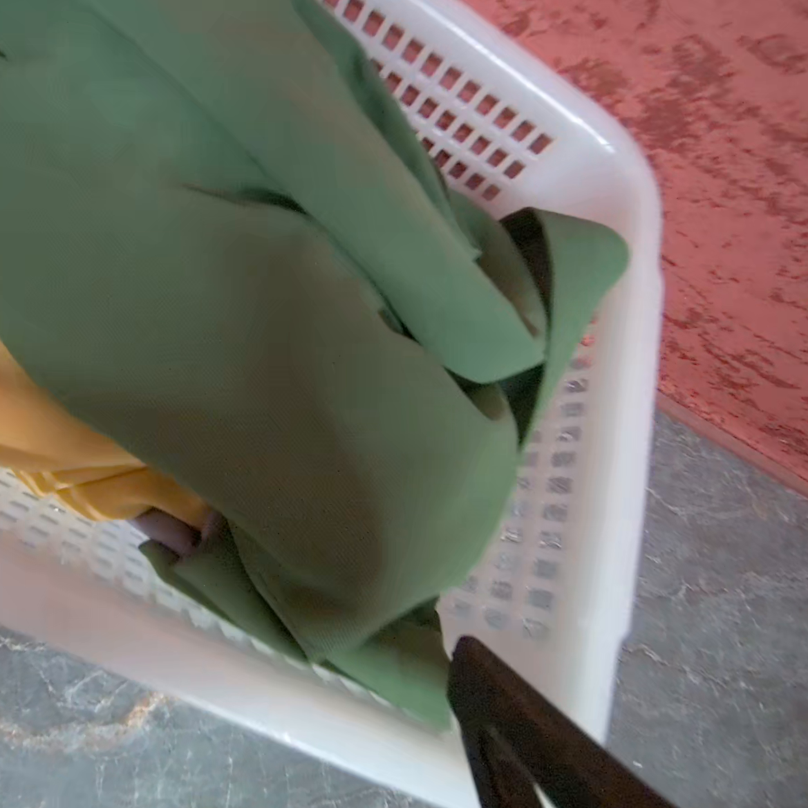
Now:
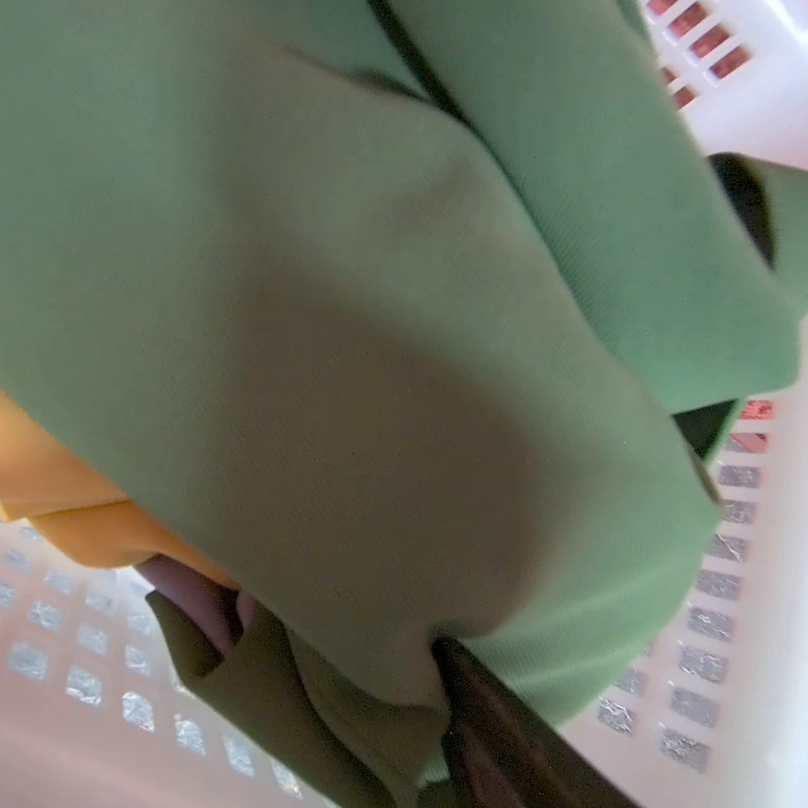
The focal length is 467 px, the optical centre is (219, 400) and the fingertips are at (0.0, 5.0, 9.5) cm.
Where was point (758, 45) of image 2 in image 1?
[554, 132]
